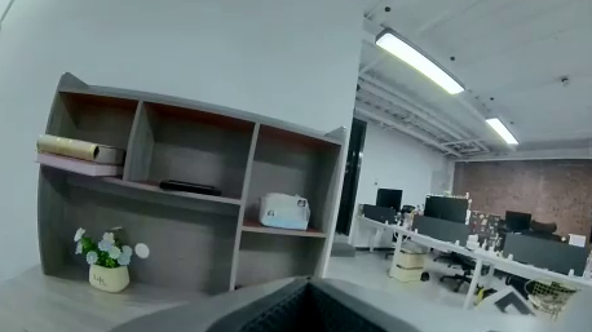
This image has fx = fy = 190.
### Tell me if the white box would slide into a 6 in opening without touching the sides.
Yes.

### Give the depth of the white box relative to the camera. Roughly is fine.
Close to 21 in.

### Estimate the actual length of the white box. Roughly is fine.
About 5 in, I think.

